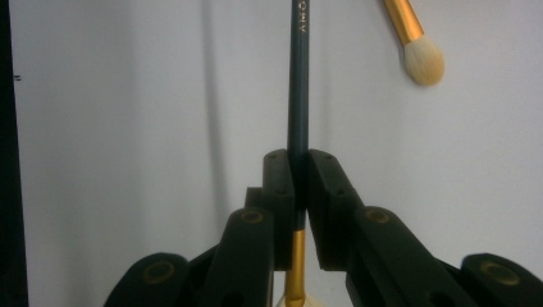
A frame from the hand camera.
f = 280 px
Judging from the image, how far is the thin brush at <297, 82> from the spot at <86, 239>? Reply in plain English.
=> A straight line from the thin brush at <297, 82> to the spot at <86, 239> would be 14.7 centimetres long.
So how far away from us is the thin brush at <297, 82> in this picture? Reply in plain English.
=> The thin brush at <297, 82> lies at roughly 9.4 centimetres from the camera.
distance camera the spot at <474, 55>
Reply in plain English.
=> The camera sees the spot at <474, 55> at a depth of 21.7 centimetres.
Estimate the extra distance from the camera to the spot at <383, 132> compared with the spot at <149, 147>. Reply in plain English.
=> Along the optical axis, the spot at <383, 132> is offset behind the spot at <149, 147> by 4.0 centimetres.
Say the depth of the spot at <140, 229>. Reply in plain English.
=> The camera is separated from the spot at <140, 229> by 16.1 centimetres.
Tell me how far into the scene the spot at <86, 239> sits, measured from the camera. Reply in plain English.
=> The scene depth at the spot at <86, 239> is 15.5 centimetres.
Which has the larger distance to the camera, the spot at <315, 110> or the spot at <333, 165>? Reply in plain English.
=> Ranking the spot at <315, 110> and the spot at <333, 165> by depth, the farther comes out as the spot at <315, 110>.
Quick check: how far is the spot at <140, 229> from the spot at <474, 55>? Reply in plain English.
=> The spot at <474, 55> lies at a distance from the spot at <140, 229> of about 27.2 centimetres.
